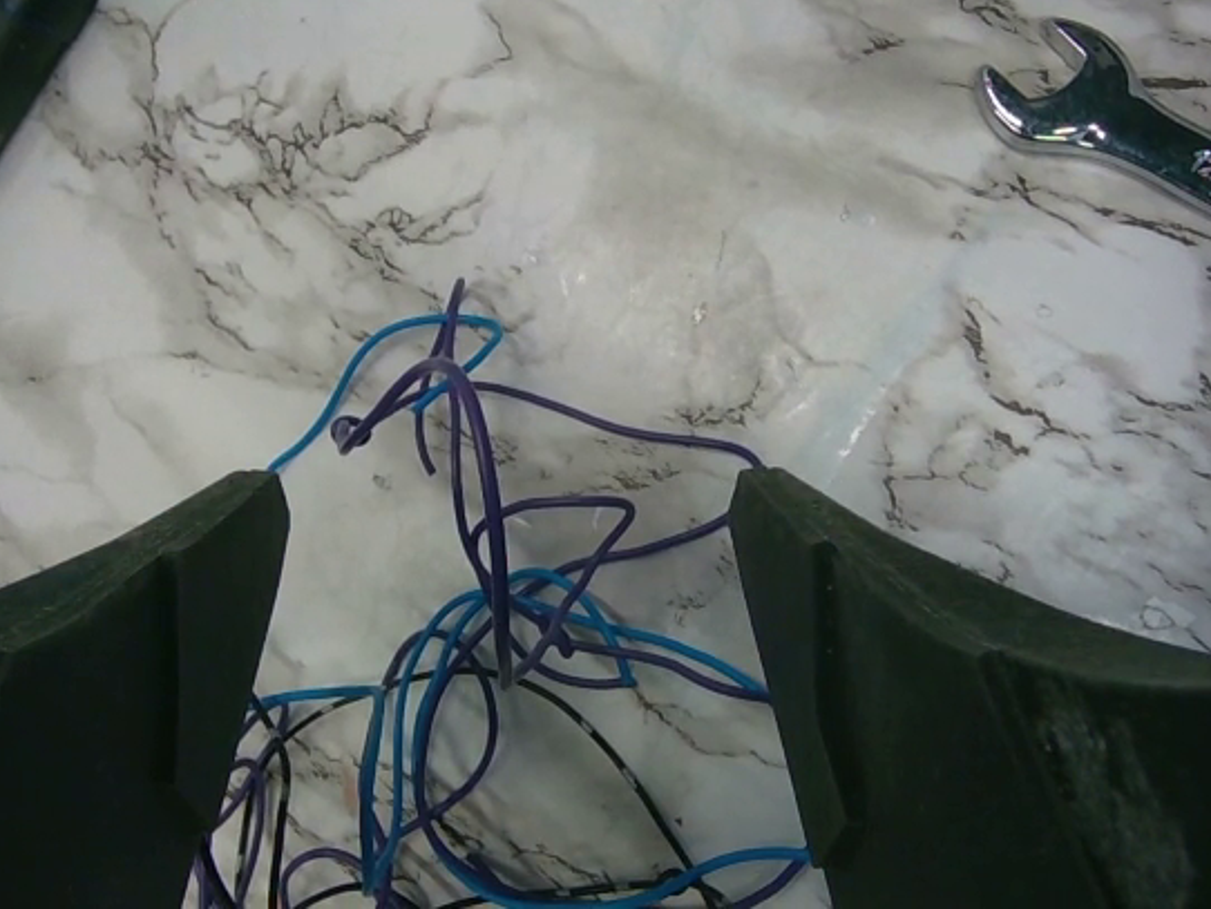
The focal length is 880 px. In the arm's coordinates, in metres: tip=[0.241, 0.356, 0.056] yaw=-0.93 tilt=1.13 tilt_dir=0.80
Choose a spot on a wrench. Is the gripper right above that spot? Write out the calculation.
Wrench: at (1104, 117)
Going straight down, the gripper lands at: (574, 510)
Gap right in the image ~ 0.107 m
Gap up in the image ~ 0.068 m
Image right, in the arm's axes = (cos(yaw), sin(yaw)) = (cos(-0.93), sin(-0.93)) = (0.598, -0.802)
Image up, in the arm's axes = (-sin(yaw), cos(yaw)) = (0.802, 0.598)
Move = gap right * image right + gap up * image up = 0.107 * (0.598, -0.802) + 0.068 * (0.802, 0.598) = (0.119, -0.045) m
Goal = tip + move = (0.241, 0.356) + (0.119, -0.045) = (0.360, 0.311) m
Distance to move = sqrt(0.119**2 + (-0.045)**2) = 0.127 m
Lined up (within 0.02 m)? 0.127 >= 0.02, so no
